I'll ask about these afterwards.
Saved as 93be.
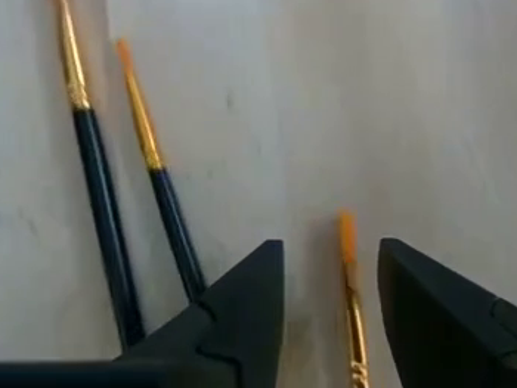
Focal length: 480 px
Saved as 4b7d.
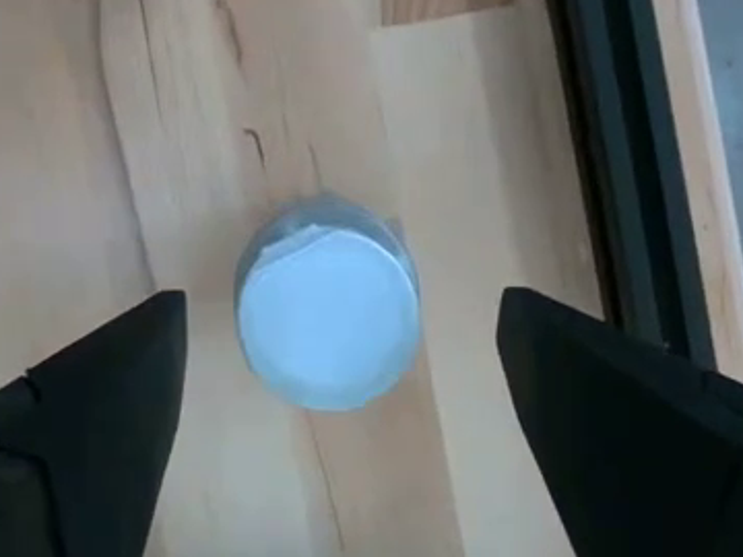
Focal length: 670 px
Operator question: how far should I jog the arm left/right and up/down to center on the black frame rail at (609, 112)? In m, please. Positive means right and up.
[+0.071, +0.018]
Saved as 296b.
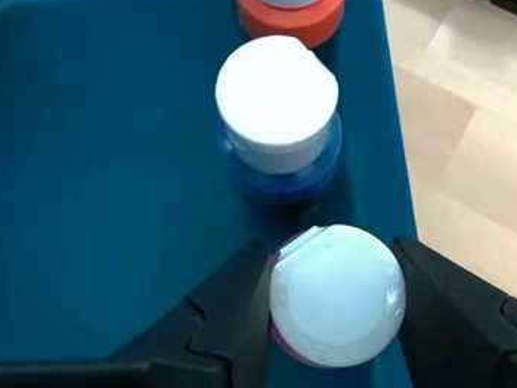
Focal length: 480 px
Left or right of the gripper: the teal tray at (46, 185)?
left
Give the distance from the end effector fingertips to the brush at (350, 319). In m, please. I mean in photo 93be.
0.017
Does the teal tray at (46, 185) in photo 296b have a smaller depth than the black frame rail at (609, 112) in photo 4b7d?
No.
